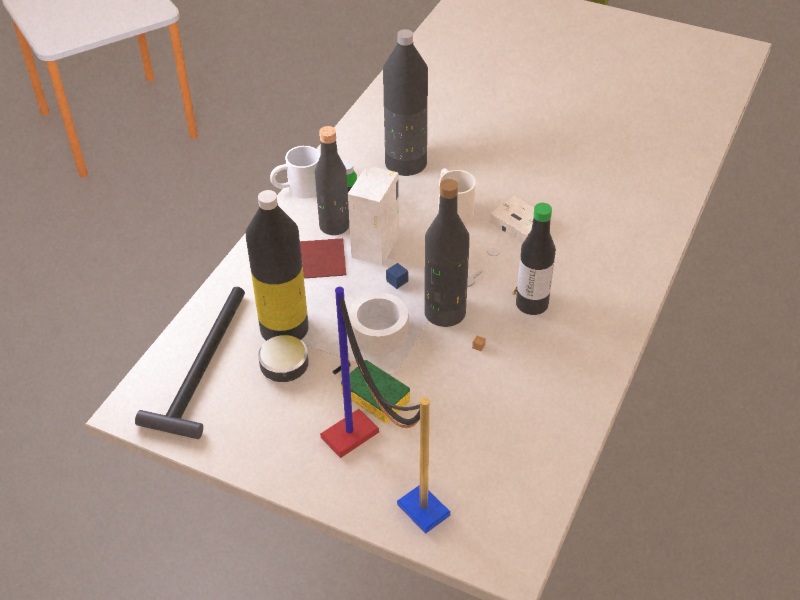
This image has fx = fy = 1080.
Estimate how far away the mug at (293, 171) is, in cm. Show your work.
True size ≈ 9.5 cm
Opposite edges: (292, 194), (296, 147)
Apparent size = √((296 − 292)² + (194 − 147)²) = 47 px
Depth = focal length × true size / apparent size = 1080 × 9.5 / 47 = 218.3 cm
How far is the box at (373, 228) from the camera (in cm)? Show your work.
True size ≈ 18.3 cm
Opposite edges: (373, 167), (373, 263)
Apparent size = 263 − 167 = 96 px
Depth = focal length × true size / apparent size = 1080 × 18.3 / 96 = 205.9 cm
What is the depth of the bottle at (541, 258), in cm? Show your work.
True size ≈ 5.9 cm
Opposite edges: (520, 257), (554, 260)
Apparent size = √((554 − 520)² + (260 − 257)²) = 34 px
Depth = focal length × true size / apparent size = 1080 × 5.9 / 34 = 187.4 cm
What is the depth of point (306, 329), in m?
1.922
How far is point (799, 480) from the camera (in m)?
2.605
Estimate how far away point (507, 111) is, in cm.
237.9
